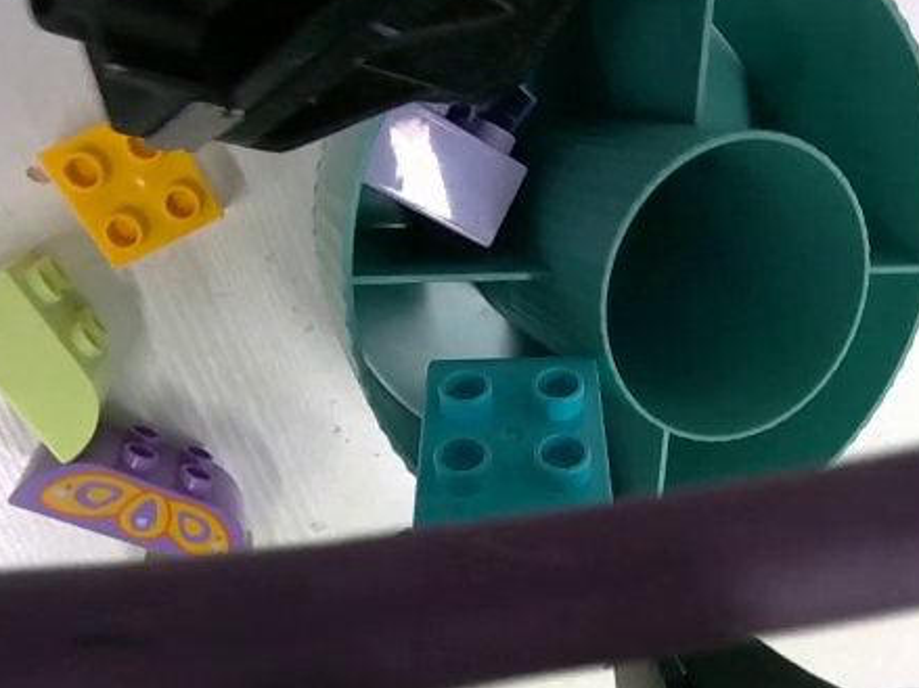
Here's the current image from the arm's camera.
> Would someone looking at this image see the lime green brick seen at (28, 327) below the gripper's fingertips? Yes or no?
No.
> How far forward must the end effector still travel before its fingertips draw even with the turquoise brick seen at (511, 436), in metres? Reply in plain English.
Roughly 0.007 meters ahead of the tips.
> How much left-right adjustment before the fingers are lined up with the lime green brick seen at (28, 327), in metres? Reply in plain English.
For the lime green brick seen at (28, 327): 0.121 meters to the left.
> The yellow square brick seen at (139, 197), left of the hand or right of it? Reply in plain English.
Pretty sure it's left.
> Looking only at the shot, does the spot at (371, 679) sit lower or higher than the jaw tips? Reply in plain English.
In the shot, the spot at (371, 679) appears lower than the jaw tips.
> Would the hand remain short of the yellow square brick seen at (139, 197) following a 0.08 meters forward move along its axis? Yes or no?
Yes
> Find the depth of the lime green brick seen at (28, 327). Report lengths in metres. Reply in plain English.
0.199 meters or so.
